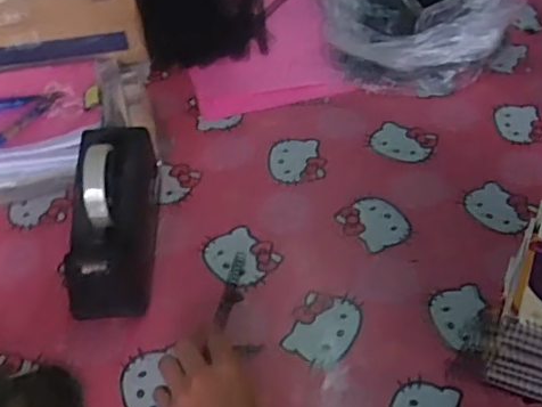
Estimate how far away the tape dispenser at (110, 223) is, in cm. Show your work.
Opposite edges: (124, 126), (102, 319)
Actual size ≈ 21.0 cm
Apparent size = sqrt((124 - 102)^2 + (319 - 126)^2) = 194 px
Focal length ≈ 650 px
Distance = focal length * actual size / apparent size = 650 * 21.0 / 194 = 70.4 cm
